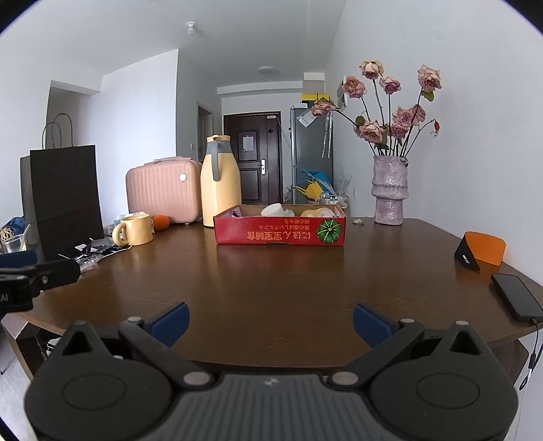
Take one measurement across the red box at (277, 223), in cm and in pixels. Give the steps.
True size ~ 31.9 cm
Opposite edges: (214, 223), (345, 225)
Size in the image = sqrt((345 - 214)**2 + (225 - 223)**2) = 131 px
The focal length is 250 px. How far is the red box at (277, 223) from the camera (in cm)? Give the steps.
Depth = focal length * true size / size in the image = 250 * 31.9 / 131 = 60.9 cm
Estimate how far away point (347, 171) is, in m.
2.35
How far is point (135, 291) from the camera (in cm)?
38.6
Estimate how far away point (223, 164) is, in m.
0.78
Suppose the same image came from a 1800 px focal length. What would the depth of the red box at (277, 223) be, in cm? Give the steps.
Depth = focal length * true size / size in the image = 1800 * 31.9 / 131 = 438.3 cm
